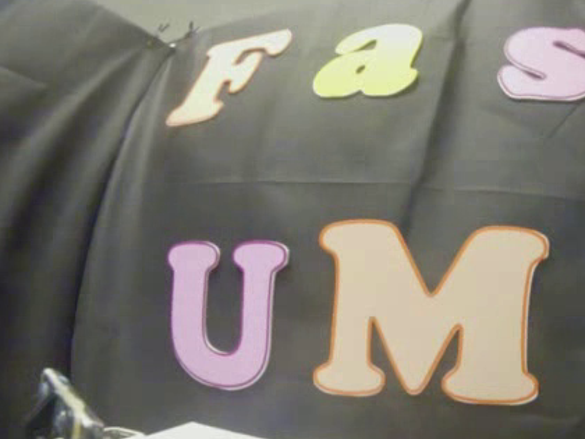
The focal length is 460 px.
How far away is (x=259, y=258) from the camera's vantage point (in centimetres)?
80.7

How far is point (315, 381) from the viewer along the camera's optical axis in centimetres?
71.4

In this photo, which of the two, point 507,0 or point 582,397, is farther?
point 507,0

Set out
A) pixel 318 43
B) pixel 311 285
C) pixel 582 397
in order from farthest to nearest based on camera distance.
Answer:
pixel 318 43, pixel 311 285, pixel 582 397

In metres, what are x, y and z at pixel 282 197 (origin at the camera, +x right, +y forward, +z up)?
(-0.021, 0.842, 0.047)

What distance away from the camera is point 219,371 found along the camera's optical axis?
2.597 feet

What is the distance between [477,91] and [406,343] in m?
0.53

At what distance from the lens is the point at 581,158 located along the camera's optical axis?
0.63 metres

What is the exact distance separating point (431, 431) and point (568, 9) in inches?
39.42

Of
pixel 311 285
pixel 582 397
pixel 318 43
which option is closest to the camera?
pixel 582 397

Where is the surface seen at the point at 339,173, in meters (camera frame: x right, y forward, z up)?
(0.079, 0.807, 0.092)

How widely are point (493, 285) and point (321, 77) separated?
59.7 centimetres

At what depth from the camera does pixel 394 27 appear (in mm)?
888

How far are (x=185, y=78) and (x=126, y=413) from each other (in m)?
0.86

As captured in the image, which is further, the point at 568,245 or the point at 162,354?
the point at 162,354

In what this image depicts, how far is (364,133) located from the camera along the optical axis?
815 mm

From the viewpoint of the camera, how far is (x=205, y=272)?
0.85m

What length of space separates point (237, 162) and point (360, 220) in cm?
31.2

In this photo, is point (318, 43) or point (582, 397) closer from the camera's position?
point (582, 397)

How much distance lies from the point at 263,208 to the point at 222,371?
1.114ft

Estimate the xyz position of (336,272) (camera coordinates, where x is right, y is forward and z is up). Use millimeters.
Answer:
(75, 750, -101)

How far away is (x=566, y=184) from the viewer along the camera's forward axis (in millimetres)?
630

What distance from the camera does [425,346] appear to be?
2.128ft
